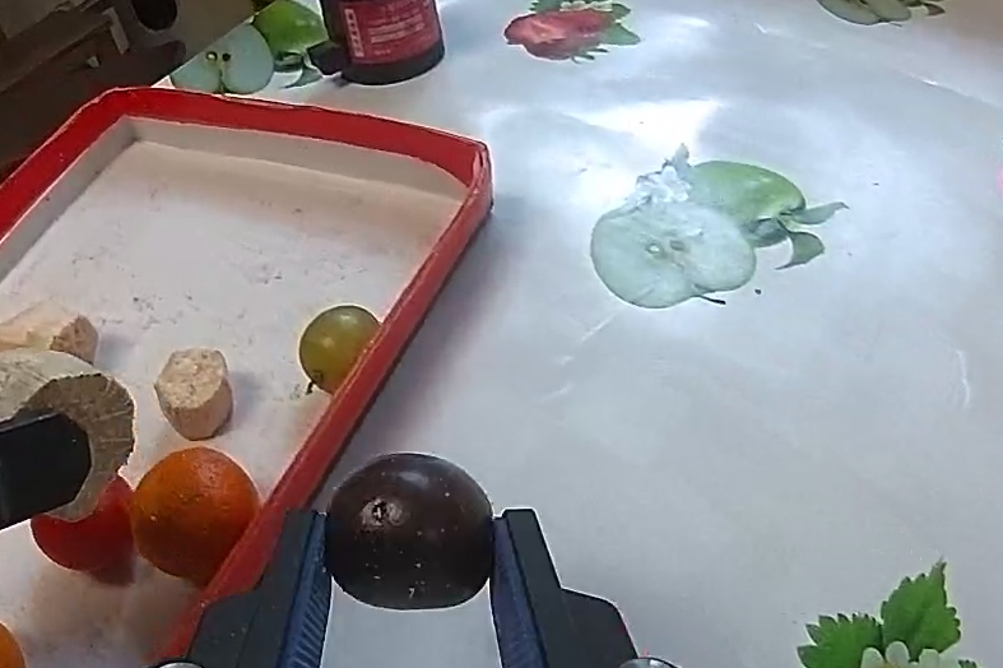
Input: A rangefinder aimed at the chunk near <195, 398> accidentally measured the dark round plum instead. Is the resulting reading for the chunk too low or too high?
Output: too low
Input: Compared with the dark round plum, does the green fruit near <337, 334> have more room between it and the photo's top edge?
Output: no
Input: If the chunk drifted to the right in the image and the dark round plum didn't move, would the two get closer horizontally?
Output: yes
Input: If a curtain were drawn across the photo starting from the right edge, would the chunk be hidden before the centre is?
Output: no
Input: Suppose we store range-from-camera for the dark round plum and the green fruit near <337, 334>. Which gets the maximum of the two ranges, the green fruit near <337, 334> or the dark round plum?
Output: the green fruit
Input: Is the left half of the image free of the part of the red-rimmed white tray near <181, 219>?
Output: no
